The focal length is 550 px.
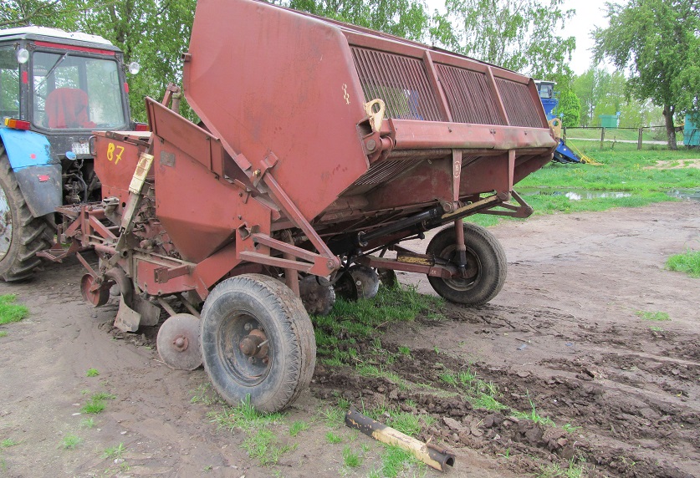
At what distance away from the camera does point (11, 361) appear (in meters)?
4.28

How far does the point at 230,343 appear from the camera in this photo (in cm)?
363

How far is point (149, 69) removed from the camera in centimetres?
1229

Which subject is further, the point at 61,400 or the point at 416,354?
the point at 416,354

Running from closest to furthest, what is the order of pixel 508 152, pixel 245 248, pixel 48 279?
pixel 245 248 < pixel 508 152 < pixel 48 279

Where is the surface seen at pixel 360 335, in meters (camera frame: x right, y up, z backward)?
(0.09, -0.83, -4.77)

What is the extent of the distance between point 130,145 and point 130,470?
2.62m

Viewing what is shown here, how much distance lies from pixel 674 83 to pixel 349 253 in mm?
27544

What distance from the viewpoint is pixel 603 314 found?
17.9ft

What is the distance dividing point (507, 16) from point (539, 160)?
70.8 ft

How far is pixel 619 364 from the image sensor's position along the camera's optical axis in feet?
13.6

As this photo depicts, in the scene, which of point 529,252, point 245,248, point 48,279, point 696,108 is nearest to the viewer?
point 245,248

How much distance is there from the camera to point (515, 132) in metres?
4.24

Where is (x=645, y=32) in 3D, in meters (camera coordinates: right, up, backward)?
(15.17, 10.64, -28.45)

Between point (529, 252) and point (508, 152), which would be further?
point (529, 252)

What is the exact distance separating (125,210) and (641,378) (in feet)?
13.6

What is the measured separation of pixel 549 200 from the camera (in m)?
12.9

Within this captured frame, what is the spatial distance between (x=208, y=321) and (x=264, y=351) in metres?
0.46

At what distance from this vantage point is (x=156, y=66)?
12.4 metres

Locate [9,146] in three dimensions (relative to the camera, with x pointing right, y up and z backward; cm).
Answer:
(-357, 97, -581)

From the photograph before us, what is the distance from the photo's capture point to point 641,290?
6.24 metres

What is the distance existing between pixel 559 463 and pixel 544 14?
2505 cm

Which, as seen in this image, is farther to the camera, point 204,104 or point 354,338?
point 354,338
